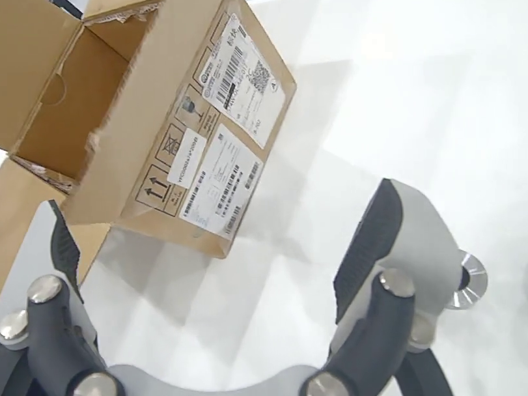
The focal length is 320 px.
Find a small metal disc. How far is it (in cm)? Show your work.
Location: (470, 281)
Edge pixels: (463, 309), (476, 258)
Apparent size = √((476 - 463)² + (309 - 258)²) = 53 px
True size ≈ 3.5 cm
Distance = focal length × true size / apparent size = 320 × 3.5 / 53 = 21.1 cm
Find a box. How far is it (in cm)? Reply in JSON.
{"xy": [210, 133], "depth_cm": 31.4}
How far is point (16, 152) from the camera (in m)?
0.46
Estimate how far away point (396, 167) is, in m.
0.30
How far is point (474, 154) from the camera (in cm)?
26.1
